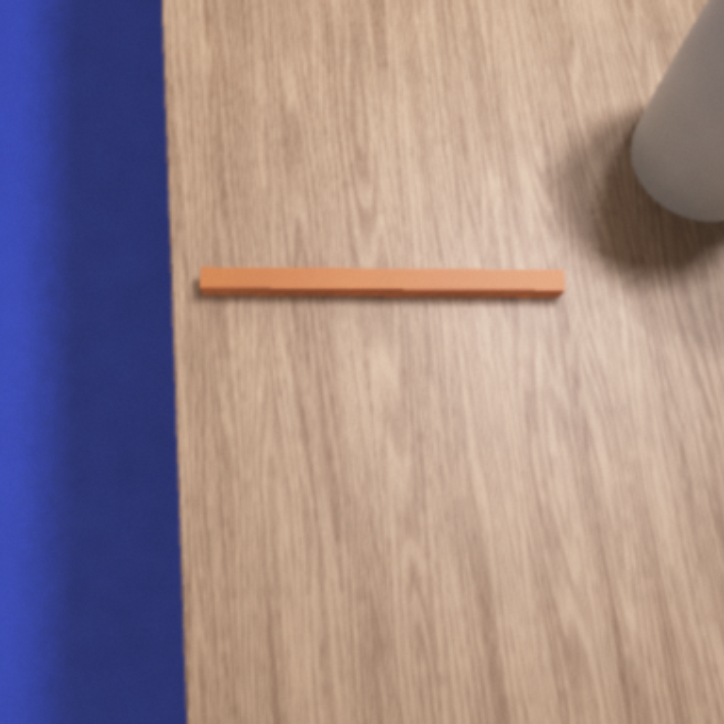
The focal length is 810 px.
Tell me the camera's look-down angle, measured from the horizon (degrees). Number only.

74

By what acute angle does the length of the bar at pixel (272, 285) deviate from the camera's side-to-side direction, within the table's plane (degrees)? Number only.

0

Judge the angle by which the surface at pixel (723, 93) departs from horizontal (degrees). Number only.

89

